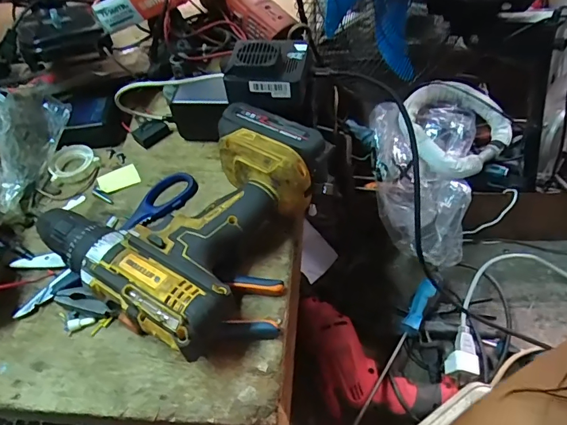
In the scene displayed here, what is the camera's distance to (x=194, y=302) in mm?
305

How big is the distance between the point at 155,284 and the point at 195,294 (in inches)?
1.17

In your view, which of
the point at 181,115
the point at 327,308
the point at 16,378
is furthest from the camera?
the point at 327,308

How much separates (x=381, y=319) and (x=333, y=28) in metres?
0.422

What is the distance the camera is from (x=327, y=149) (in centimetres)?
39.0

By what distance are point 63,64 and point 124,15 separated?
5.52 inches

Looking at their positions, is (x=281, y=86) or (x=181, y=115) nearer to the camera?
(x=281, y=86)

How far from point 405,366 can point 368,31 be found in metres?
0.488

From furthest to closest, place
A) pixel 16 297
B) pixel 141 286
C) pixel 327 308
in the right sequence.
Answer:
pixel 327 308 → pixel 16 297 → pixel 141 286

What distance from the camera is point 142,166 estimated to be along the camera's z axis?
0.488 meters

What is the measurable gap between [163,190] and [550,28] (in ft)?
1.669

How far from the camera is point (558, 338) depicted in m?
0.663

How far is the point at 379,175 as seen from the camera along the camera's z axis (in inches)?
25.92

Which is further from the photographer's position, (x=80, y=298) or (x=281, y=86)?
(x=281, y=86)

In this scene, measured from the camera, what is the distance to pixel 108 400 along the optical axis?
33.2 centimetres

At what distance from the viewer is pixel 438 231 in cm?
67.8

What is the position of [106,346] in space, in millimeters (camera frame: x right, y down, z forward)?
(-146, 110, 361)

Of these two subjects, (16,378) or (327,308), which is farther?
(327,308)

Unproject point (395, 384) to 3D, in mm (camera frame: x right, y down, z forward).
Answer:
(152, 233, 594)

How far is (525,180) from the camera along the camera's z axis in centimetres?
73.3

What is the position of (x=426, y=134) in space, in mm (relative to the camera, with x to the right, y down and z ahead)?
(237, -130, 725)

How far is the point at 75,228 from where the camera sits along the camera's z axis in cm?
36.1

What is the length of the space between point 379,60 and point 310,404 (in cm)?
51.5
